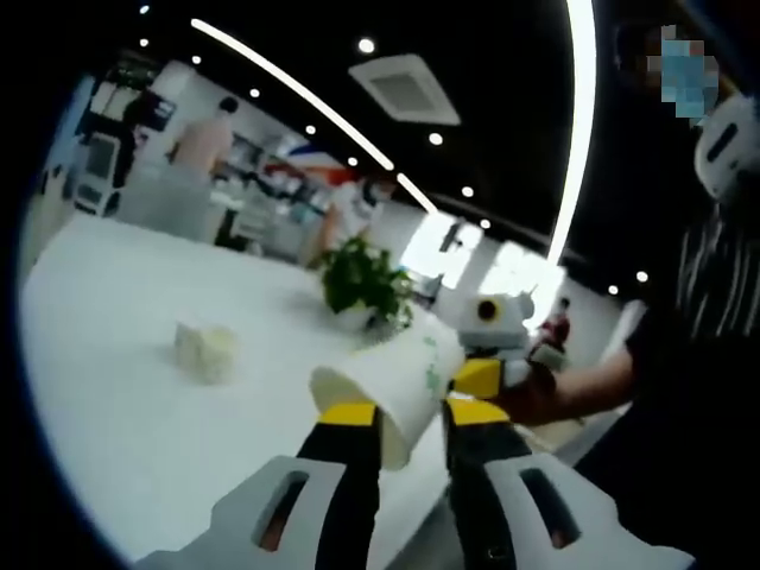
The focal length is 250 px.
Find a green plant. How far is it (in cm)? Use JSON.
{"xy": [360, 278], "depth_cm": 76.4}
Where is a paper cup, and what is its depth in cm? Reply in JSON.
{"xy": [401, 374], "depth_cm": 11.7}
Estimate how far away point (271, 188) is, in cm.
418.2
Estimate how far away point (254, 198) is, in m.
2.327
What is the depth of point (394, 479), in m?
0.341
